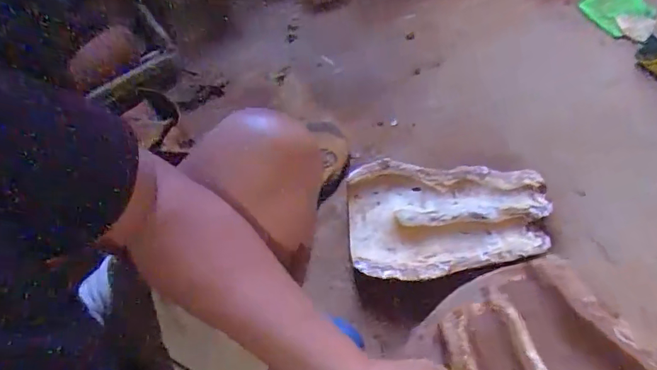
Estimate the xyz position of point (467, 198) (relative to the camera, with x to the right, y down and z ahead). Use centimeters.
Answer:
(25.0, 2.4, 82.3)

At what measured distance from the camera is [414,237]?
0.80 meters

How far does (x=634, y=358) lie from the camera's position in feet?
1.43

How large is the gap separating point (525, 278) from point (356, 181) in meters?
0.42

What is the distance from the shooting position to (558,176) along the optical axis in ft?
3.26

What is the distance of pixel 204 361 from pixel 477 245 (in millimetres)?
491

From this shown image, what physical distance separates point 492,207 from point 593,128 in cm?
39.4

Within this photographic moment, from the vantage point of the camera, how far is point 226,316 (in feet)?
1.36

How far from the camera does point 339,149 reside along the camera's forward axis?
975 mm

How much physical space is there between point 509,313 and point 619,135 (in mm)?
703

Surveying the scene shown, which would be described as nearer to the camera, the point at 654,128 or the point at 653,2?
the point at 654,128

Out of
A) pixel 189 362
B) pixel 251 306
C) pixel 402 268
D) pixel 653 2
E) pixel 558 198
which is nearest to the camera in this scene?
pixel 251 306

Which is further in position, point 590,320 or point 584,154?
point 584,154

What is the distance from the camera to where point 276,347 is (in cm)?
40.0

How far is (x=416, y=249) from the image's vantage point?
0.79 meters

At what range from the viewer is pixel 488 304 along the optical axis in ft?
1.54

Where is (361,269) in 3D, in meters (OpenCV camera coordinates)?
(0.055, 0.138, 0.753)

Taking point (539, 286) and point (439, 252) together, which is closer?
point (539, 286)

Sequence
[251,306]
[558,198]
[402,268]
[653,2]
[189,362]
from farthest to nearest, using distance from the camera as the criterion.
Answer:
1. [653,2]
2. [558,198]
3. [402,268]
4. [189,362]
5. [251,306]

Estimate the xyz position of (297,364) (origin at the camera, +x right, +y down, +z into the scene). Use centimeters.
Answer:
(-2.6, 15.2, 39.2)

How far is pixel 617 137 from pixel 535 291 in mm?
651

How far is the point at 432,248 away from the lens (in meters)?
0.79
